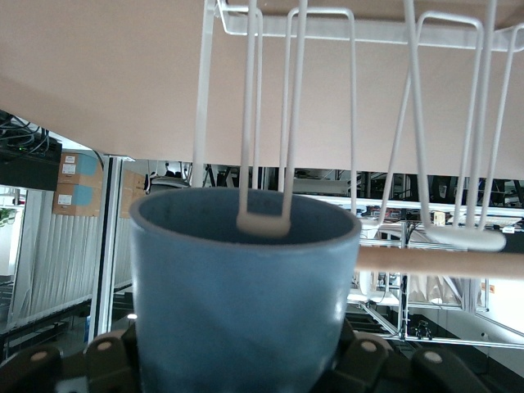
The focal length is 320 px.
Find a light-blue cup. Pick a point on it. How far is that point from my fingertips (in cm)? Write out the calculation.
Where the fingertips would meet: pixel (244, 320), depth ≈ 16.4 cm
Light-blue cup: pixel (239, 310), depth ≈ 7.9 cm
Ahead = object depth − fingertip depth = 7.9 − 16.4 = -8.5 cm
Right of the fingertips ≈ 0.4 cm
Down from the fingertips ≈ -3.5 cm
Distance = √(ahead² + right² + down²) = √((-8.5)² + 0.4² + (-3.5)²) = 9.2 cm
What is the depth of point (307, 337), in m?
0.09
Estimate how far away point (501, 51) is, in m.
0.25
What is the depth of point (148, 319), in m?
0.09
